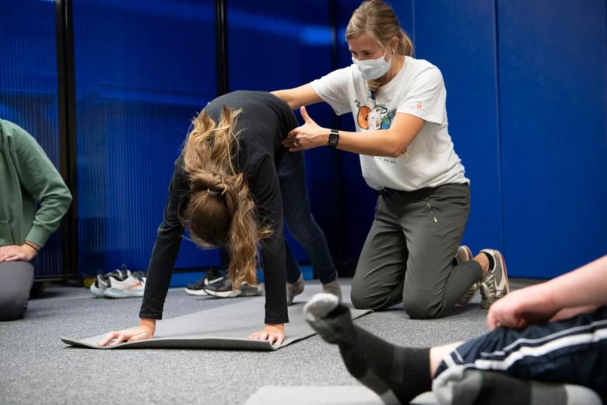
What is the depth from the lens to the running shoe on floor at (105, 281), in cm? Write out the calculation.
Opposite edges: (93, 295), (124, 266)
Real size across the line of sight ~ 21.8 cm
Apparent size = sqrt((124 - 93)**2 + (295 - 266)**2) = 42 px
Focal length ~ 640 px
Depth = focal length * real size / apparent size = 640 * 21.8 / 42 = 332.2 cm
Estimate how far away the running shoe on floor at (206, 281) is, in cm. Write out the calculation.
Opposite edges: (188, 294), (222, 271)
Real size across the line of sight ~ 21.2 cm
Apparent size = sqrt((222 - 188)**2 + (294 - 271)**2) = 41 px
Depth = focal length * real size / apparent size = 640 * 21.2 / 41 = 330.9 cm
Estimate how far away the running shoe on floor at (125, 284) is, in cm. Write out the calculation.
Opposite edges: (104, 290), (144, 290)
Real size across the line of sight ~ 20.1 cm
Apparent size = 144 - 104 = 40 px
Depth = focal length * real size / apparent size = 640 * 20.1 / 40 = 321.6 cm
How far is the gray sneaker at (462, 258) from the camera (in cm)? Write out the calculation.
Opposite edges: (465, 245), (468, 303)
Real size across the line of sight ~ 22.4 cm
Apparent size = sqrt((468 - 465)**2 + (303 - 245)**2) = 58 px
Depth = focal length * real size / apparent size = 640 * 22.4 / 58 = 247.2 cm
